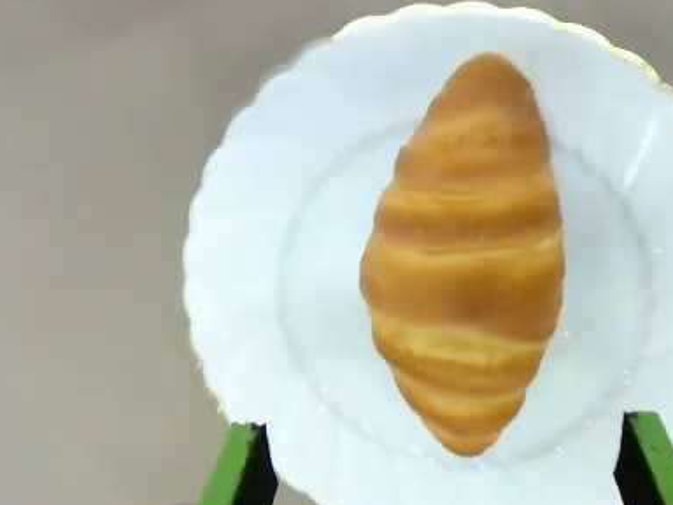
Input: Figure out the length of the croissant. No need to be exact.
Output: 0.12 meters.
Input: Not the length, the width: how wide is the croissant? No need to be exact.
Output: 0.06 meters.
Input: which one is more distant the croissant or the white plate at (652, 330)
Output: The white plate.
